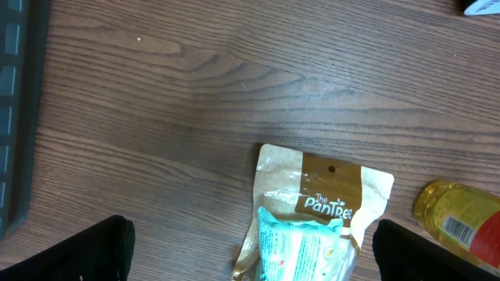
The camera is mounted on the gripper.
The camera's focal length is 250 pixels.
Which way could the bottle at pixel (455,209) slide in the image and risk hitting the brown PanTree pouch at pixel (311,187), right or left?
Left.
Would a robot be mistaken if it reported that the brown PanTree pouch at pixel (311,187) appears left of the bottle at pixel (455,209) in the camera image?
No.
